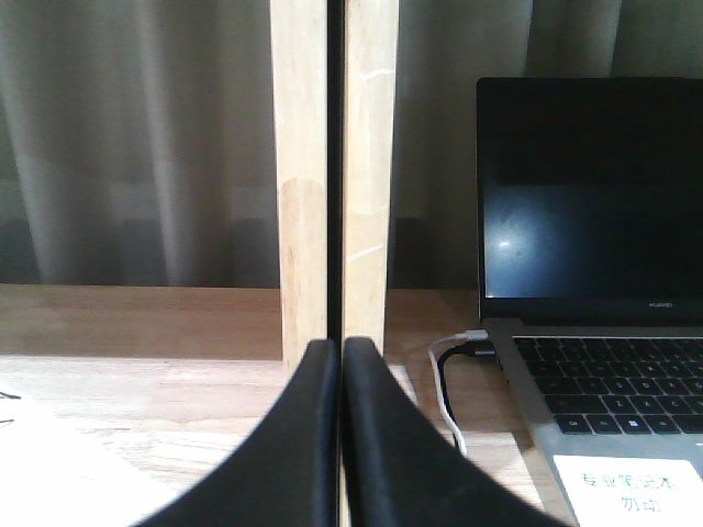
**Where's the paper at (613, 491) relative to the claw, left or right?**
Hmm, right.

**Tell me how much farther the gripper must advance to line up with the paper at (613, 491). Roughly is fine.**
Something like 13 cm.

